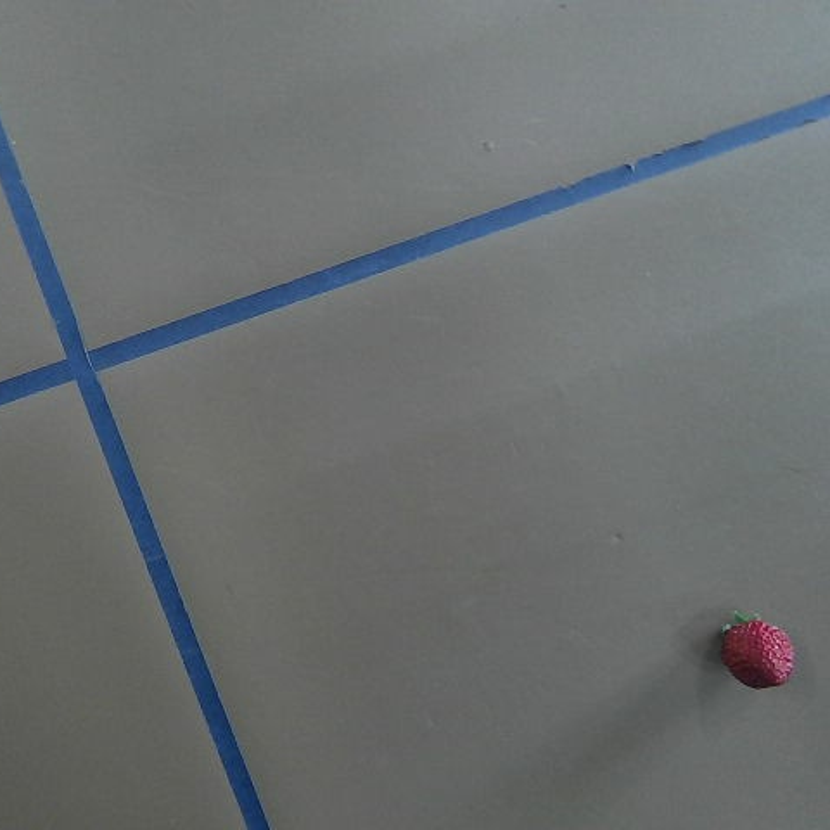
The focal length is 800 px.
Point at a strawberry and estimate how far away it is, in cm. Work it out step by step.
Position in the image: (759, 656)
Edges: (741, 680), (771, 625)
Size in pixels = √((771 - 741)² + (680 - 625)²) = 63 px
Real size ≈ 2.9 cm
Distance from the camera = focal length · real size / size in pixels = 800 · 2.9 / 63 = 36.8 cm
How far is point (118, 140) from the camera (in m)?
0.36
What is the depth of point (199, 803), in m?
0.37
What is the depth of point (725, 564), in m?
0.38
